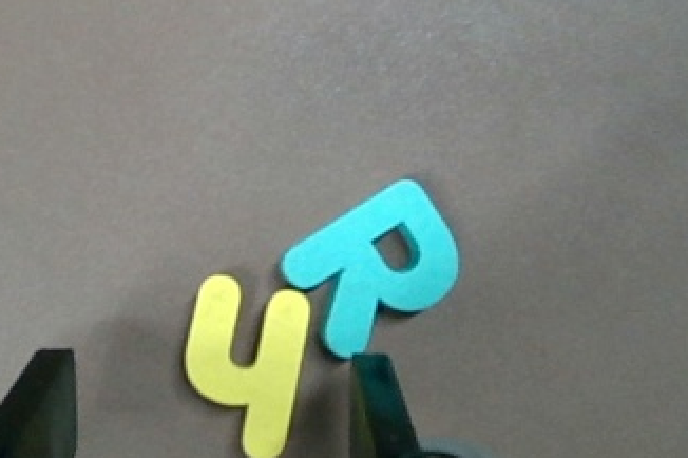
How far does the small blue foam letter sit from the gripper fingertips? Answer in m. Leave out the unit.
0.043
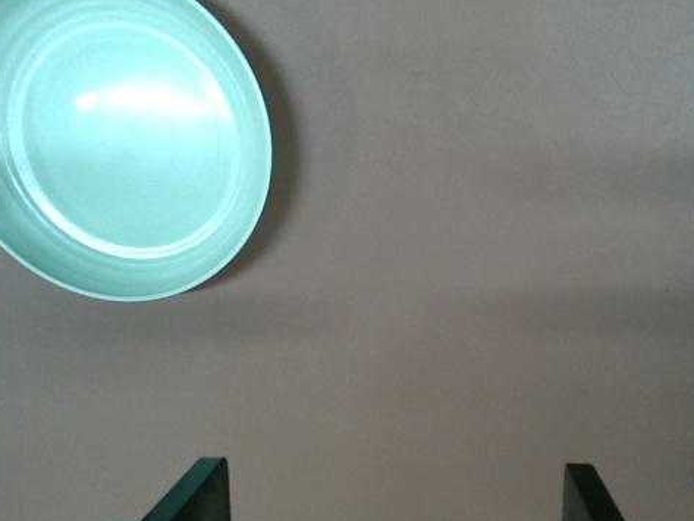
How far does the pale green plate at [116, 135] sit from the gripper fingertips? Answer in m. Leave out the unit.
0.311
